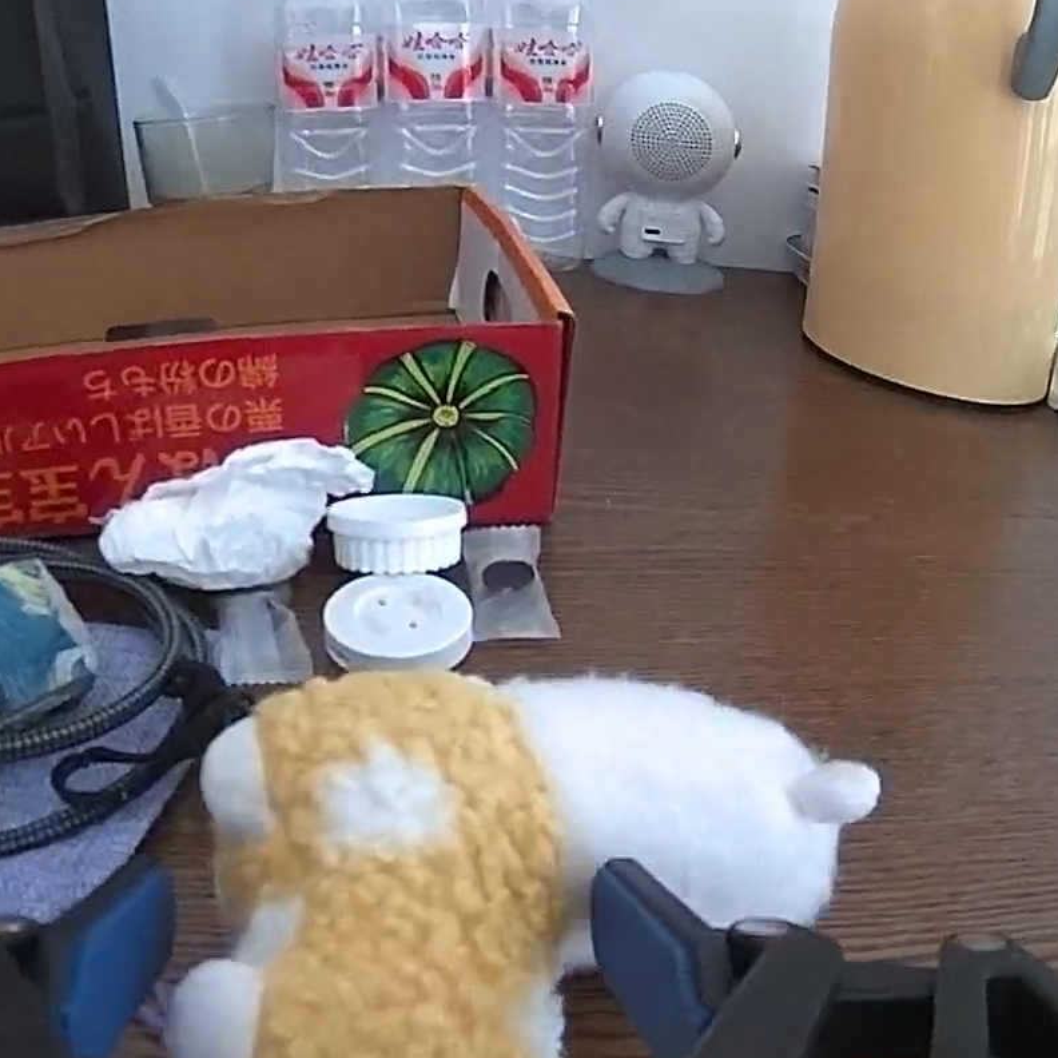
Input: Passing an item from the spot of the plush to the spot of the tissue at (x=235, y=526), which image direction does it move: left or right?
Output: left
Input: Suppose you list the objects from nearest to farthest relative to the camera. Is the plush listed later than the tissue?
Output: no
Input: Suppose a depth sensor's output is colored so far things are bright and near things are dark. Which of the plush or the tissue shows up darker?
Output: the plush
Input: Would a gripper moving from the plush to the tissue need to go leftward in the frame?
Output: yes
